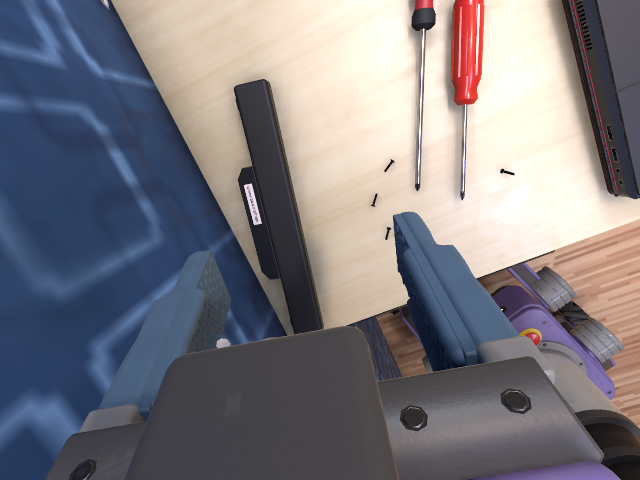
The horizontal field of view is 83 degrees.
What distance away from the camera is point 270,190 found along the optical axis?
1.132 feet

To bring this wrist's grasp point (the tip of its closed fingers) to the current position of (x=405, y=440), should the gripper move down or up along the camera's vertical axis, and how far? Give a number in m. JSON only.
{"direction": "down", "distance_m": 0.025}

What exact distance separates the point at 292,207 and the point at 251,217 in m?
0.042

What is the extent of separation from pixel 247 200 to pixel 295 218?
50 mm

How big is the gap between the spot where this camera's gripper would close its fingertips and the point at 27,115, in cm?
17.2

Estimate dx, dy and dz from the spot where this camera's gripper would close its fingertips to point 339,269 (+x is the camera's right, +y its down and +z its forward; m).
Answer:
(0.026, 0.023, 0.225)

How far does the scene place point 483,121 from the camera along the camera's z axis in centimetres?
33.1

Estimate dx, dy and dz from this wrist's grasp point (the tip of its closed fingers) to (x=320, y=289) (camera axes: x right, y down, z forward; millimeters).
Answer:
(6, 45, 233)

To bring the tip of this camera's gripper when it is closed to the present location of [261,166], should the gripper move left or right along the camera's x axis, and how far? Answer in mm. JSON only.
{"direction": "left", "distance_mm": 50}

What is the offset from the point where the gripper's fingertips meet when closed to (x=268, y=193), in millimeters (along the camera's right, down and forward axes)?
(-44, -53, 188)

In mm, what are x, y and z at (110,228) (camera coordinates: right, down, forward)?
(-127, -7, 218)

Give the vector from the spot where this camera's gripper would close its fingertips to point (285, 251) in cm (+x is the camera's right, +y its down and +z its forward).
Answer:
(-2.9, 0.3, 20.3)

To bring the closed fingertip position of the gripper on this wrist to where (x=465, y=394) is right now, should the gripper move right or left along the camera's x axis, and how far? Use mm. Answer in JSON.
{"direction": "right", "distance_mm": 32}

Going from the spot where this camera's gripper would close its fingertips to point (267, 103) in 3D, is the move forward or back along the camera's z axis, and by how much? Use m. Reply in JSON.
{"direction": "forward", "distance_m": 0.165}

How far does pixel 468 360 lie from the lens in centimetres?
8.5

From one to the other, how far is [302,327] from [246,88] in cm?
24.1

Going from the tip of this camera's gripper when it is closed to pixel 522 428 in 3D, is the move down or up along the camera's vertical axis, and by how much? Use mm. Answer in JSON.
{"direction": "down", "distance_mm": 22}

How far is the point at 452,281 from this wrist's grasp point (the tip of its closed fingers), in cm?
6.9

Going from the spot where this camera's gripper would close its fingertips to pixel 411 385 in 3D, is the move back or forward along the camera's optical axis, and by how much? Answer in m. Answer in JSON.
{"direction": "back", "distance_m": 0.089}

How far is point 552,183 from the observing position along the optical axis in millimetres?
341
